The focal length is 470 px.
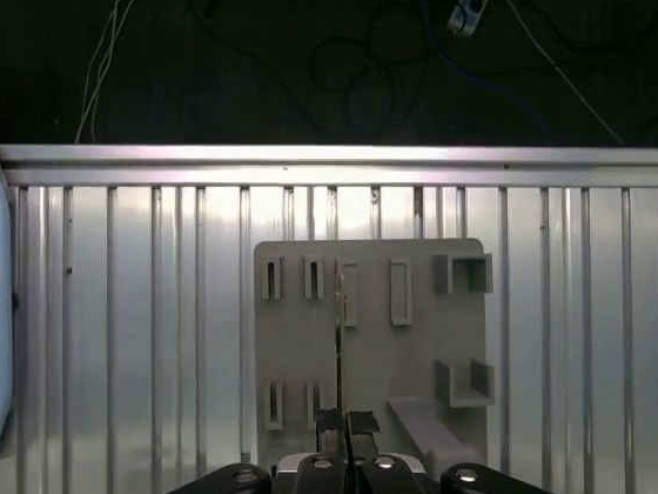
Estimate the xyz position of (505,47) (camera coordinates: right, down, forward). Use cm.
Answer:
(48.8, -55.0, 129.9)

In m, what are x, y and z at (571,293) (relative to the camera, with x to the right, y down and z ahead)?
(0.227, 0.043, 0.440)

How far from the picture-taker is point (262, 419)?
406 mm

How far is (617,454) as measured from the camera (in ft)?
1.433

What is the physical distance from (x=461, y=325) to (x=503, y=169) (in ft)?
0.492

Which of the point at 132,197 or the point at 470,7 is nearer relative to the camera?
the point at 132,197

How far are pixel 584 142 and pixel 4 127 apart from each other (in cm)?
156.9

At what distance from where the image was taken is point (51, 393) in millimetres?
404

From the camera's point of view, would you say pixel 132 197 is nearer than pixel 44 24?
Yes

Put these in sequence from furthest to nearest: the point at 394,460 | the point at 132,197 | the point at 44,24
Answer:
the point at 44,24
the point at 132,197
the point at 394,460

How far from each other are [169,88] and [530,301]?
110.7 cm

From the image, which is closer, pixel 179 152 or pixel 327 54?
pixel 179 152

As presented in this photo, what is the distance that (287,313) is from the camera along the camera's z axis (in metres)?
0.413

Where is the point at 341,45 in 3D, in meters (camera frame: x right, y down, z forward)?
(0.033, -0.546, 1.266)

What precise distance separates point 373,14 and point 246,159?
3.407 feet

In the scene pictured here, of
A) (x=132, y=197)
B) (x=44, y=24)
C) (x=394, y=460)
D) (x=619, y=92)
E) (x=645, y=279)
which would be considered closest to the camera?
(x=394, y=460)

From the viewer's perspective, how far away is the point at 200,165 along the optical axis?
424 mm

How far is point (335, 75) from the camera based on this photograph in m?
1.261

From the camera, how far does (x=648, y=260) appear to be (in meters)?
0.447

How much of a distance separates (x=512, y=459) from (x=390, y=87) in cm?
105.0

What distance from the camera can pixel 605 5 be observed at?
4.348 ft

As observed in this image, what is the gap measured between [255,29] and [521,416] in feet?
3.834

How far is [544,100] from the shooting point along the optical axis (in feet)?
4.269
